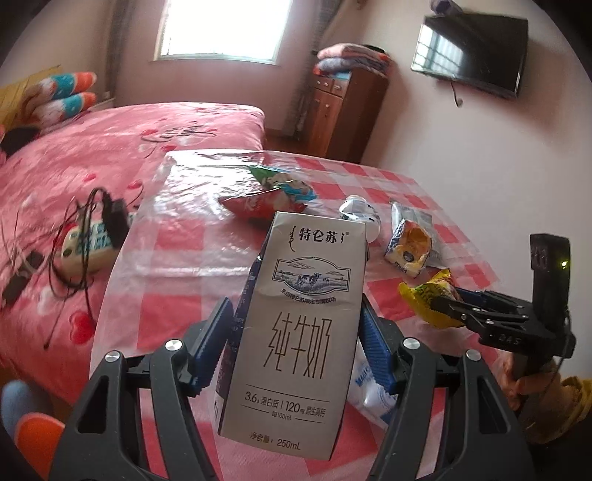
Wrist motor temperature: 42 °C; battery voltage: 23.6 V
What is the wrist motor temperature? The wrist motor temperature is 42 °C.
How far away does the table located at <185, 259> sit from the point where this was shot? 21.2 cm
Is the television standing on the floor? No, the television is mounted high on the wall.
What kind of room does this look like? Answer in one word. Bedroom
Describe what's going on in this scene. A black gripper is holding a milk carton above a table with a checked cover, where several snack packets are lying. Another gripper, held by a person's hand, is at the right near a yellow packet. Behind them are a bed with a pink cover, a bright window, a wooden cabinet and a wall-mounted screen.
